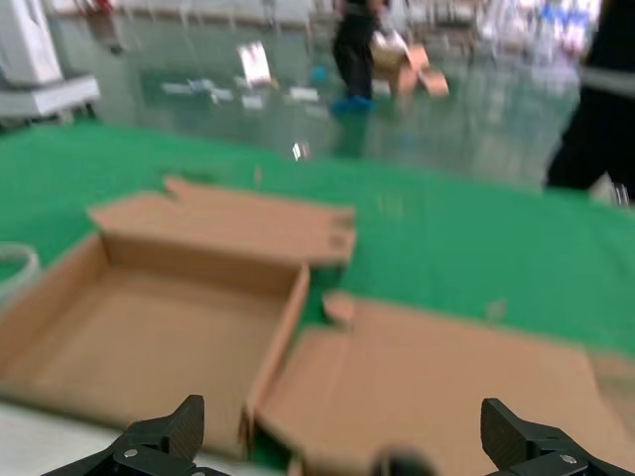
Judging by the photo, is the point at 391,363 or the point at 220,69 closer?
the point at 391,363

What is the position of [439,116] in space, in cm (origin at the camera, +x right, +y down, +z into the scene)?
(109.5, -113.8, 355.2)

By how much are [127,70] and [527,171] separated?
399.0 centimetres

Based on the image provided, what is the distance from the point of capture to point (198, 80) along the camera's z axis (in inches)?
156.06

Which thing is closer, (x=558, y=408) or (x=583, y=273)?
(x=558, y=408)

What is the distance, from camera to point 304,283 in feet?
1.252

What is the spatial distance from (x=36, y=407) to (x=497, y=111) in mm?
4276

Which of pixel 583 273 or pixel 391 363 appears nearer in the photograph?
pixel 391 363

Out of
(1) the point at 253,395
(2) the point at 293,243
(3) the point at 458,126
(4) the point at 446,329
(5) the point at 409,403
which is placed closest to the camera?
(1) the point at 253,395

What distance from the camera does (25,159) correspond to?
68.3 cm

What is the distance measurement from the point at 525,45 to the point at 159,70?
5017mm

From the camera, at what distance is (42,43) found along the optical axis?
252.3cm

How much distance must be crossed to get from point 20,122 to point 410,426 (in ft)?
10.464

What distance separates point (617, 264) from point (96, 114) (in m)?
3.395

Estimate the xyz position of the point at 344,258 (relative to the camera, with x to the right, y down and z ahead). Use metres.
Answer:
(0.027, 0.019, 0.425)

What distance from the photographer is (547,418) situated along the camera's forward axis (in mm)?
305

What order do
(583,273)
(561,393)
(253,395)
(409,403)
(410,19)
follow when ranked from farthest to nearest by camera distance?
1. (410,19)
2. (583,273)
3. (561,393)
4. (409,403)
5. (253,395)

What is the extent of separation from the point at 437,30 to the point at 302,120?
385.7 centimetres

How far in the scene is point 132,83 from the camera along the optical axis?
3735 mm

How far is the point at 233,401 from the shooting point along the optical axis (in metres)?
0.327

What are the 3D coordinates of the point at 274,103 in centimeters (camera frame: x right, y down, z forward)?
(-40.8, -123.6, 350.1)

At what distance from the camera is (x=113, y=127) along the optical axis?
82.9 cm

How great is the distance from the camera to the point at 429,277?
486 mm
